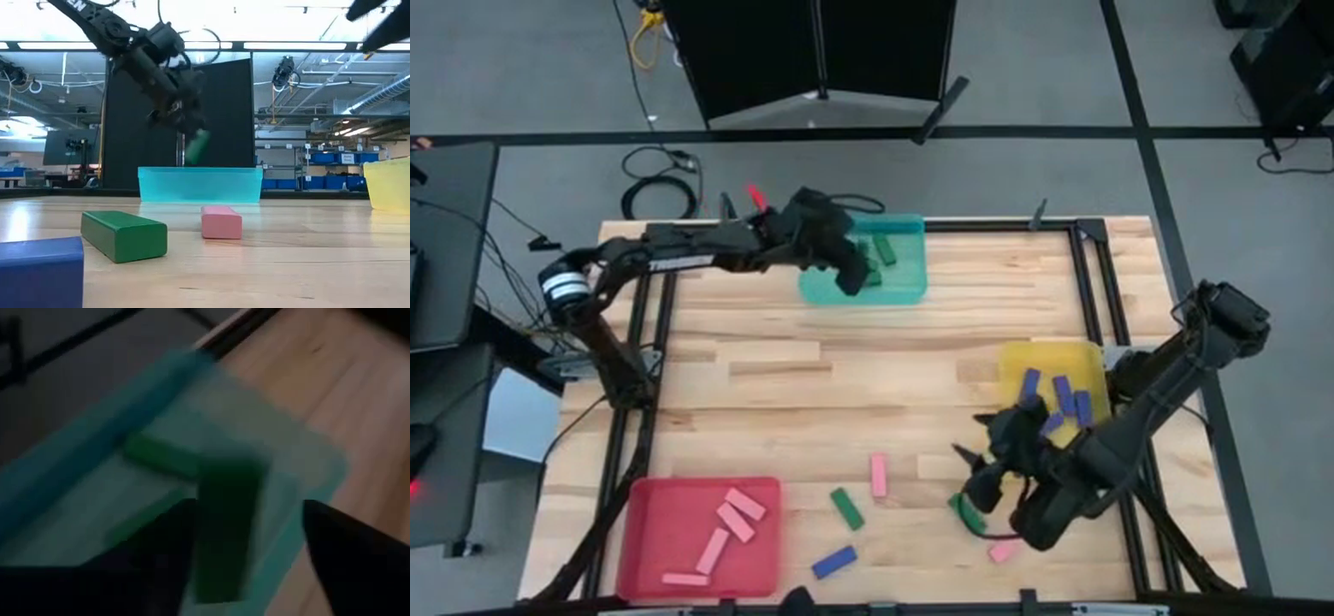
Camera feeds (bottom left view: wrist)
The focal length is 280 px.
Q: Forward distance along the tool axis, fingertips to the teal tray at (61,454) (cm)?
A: 9.8 cm forward.
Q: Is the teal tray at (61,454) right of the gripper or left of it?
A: Left!
